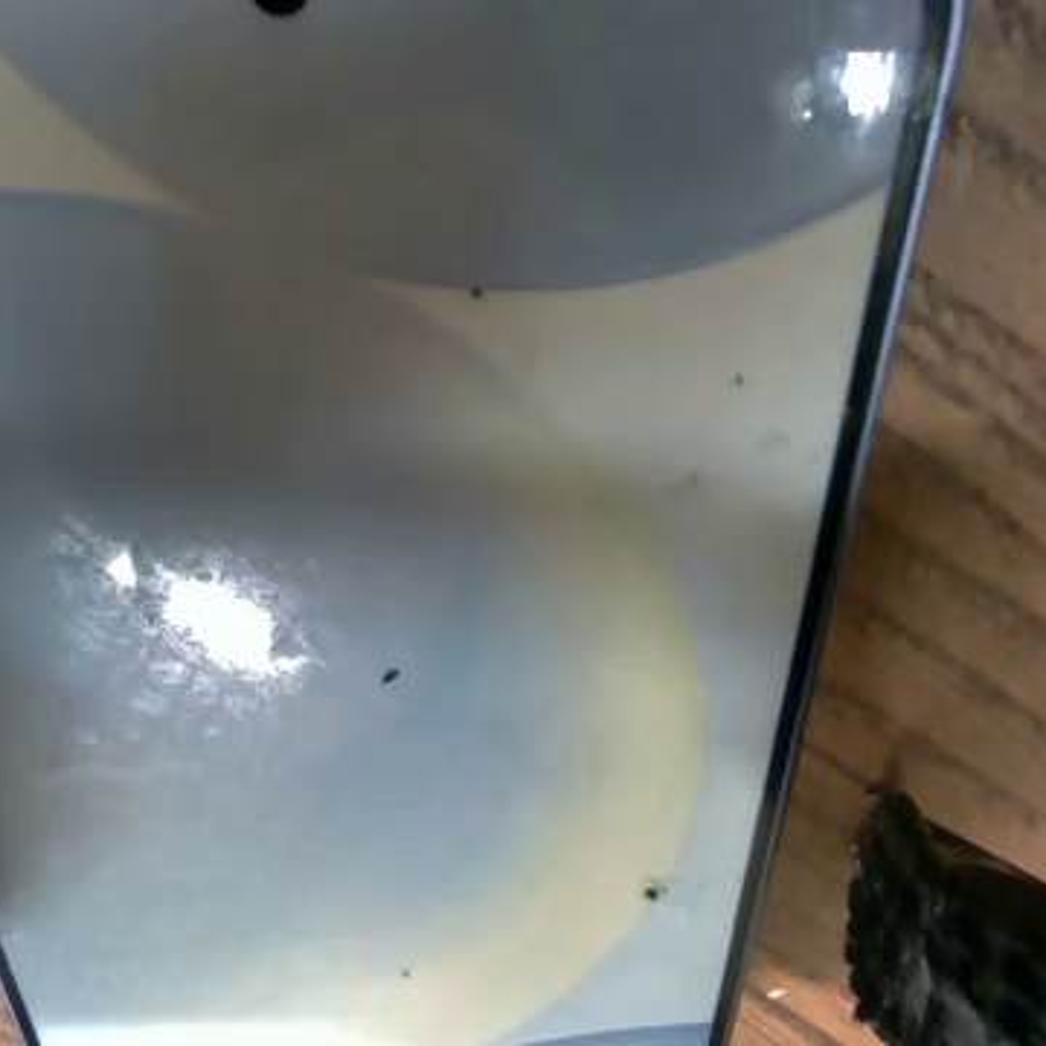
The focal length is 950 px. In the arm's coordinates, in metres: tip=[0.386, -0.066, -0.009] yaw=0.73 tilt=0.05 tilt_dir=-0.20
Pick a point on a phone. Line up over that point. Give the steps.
Phone: pixel (312, 323)
Spot straight below the gripper: (411, 858)
Gap right in the image: about -0.007 m
Gap up in the image: about 0.057 m
Image right, in the arm's axes = (cos(yaw), sin(yaw)) = (cos(0.73), sin(0.73)) = (0.745, 0.667)
Image up, in the arm's axes = (-sin(yaw), cos(yaw)) = (-0.667, 0.745)
Move = gap right * image right + gap up * image up = -0.007 * (0.745, 0.667) + 0.057 * (-0.667, 0.745) = (-0.043, 0.038) m
New position = tip + move = (0.386, -0.066) + (-0.043, 0.038) = (0.343, -0.028) m
Distance to move = sqrt((-0.043)^2 + 0.038^2) = 0.057 m
Lined up before moving (within 0.02 m)? 0.057 >= 0.02, so no
